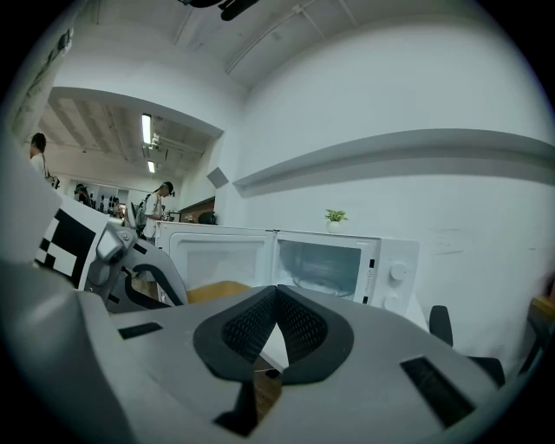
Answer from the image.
[request] Estimate depth: the spot at (382, 163).
A: 32.9 cm B: 19.0 cm C: 98.4 cm D: 56.9 cm
[reply] D
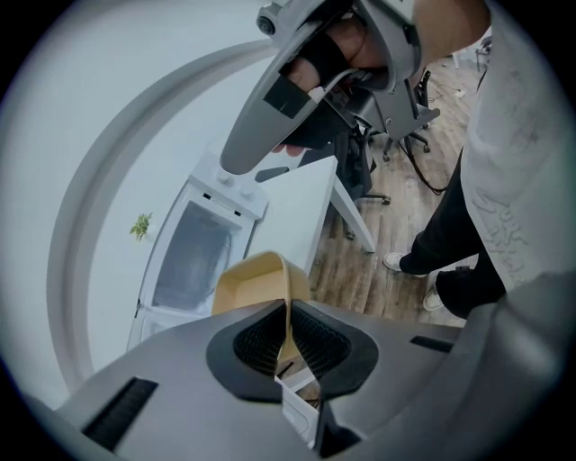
[request] Estimate depth: the spot at (266, 242).
A: 39.3 cm B: 95.8 cm C: 61.4 cm D: 25.2 cm
[reply] A
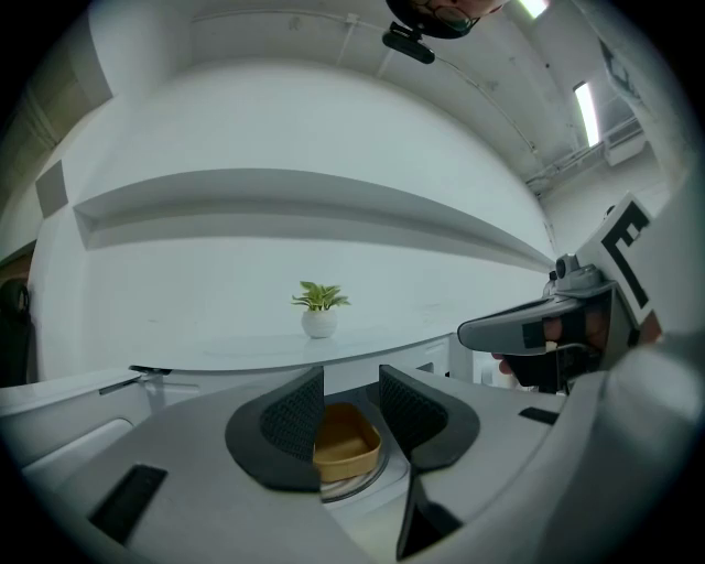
[request] Estimate depth: the spot at (257, 232).
A: 52.1 cm B: 87.9 cm C: 18.3 cm D: 30.8 cm
[reply] A
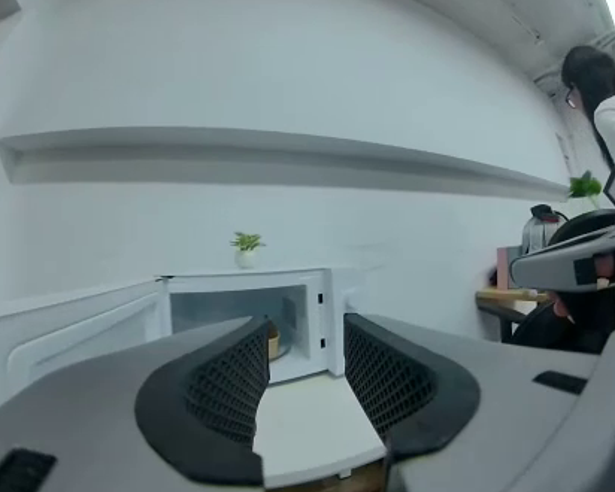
[request] Estimate depth: the spot at (411, 63).
A: 153.5 cm B: 239.6 cm C: 374.1 cm D: 98.3 cm
[reply] D
